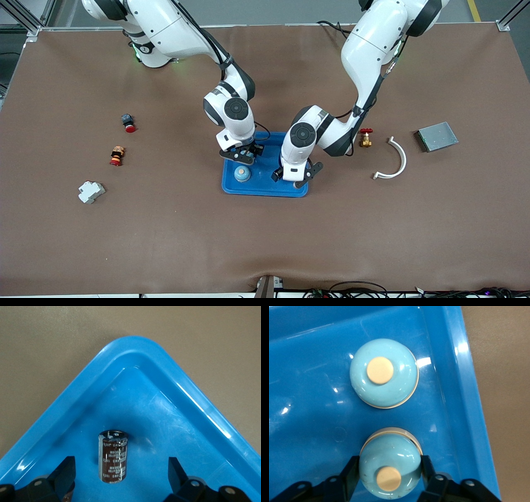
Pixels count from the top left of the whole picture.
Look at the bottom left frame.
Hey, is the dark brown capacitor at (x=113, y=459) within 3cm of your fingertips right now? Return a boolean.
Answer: true
